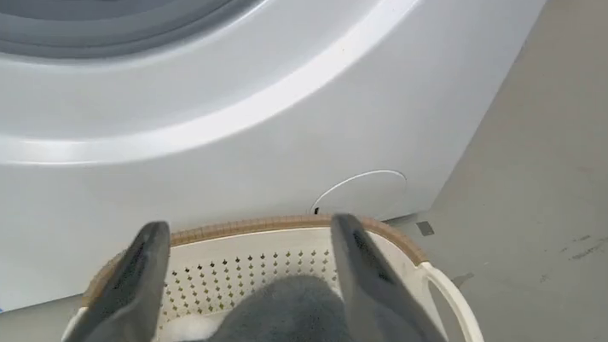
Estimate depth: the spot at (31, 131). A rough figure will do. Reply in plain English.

The spot at (31, 131) sits about 284 mm away.

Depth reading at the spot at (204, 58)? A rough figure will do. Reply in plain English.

Looks like 294 mm.

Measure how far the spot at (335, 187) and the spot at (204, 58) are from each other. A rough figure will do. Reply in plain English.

They're about 198 mm apart.

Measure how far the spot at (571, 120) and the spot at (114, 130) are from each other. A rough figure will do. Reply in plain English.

~698 mm

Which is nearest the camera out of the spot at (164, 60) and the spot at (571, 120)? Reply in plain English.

the spot at (164, 60)

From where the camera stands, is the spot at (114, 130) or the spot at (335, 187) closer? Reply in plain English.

That would be the spot at (114, 130).

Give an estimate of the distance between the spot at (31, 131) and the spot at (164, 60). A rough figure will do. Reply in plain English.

Somewhere around 112 mm.

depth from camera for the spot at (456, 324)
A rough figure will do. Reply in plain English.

About 348 mm.

